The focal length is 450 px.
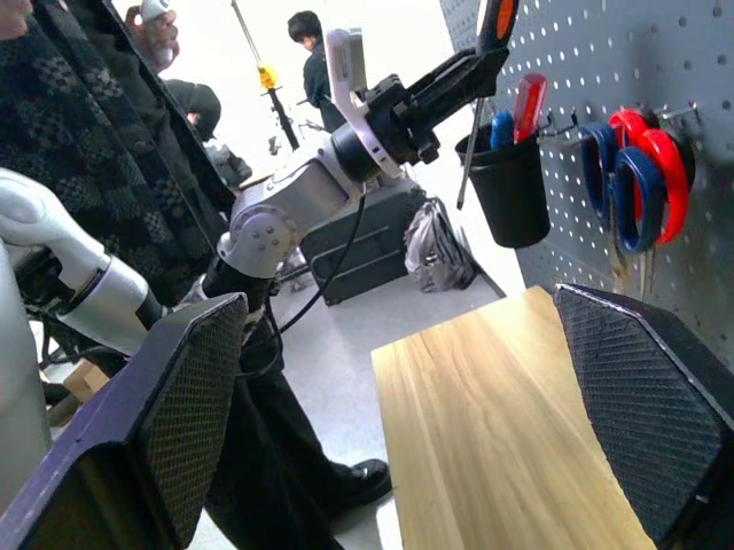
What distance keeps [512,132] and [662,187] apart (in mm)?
152

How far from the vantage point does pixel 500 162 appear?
0.407 metres

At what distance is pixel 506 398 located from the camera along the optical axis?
0.523m

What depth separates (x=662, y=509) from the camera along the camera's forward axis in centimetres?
6.9

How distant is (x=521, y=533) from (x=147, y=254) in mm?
554

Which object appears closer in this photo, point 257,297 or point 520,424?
point 257,297

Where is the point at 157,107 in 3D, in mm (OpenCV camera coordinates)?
(-326, -267, 715)

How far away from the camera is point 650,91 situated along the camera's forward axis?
316 mm

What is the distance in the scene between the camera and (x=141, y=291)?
0.395 metres

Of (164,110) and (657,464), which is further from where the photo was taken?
(164,110)

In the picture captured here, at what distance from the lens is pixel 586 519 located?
36.0 cm

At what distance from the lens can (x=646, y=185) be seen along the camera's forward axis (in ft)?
0.889

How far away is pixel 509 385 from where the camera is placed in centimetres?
54.1

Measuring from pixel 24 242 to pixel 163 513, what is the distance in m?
0.353

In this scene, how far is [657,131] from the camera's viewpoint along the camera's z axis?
271 mm

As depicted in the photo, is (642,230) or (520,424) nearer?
(642,230)

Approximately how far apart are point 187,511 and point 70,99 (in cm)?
64.9

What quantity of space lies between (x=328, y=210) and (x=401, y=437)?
0.314m

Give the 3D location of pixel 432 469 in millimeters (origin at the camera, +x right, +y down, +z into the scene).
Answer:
(74, 206, 476)

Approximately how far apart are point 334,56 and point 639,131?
8.10 inches

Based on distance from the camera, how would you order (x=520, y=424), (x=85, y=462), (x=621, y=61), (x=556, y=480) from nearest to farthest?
(x=85, y=462) < (x=621, y=61) < (x=556, y=480) < (x=520, y=424)

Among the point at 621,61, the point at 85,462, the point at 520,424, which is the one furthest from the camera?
the point at 520,424

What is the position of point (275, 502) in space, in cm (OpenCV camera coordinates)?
(-17.0, 44.7, 88.1)
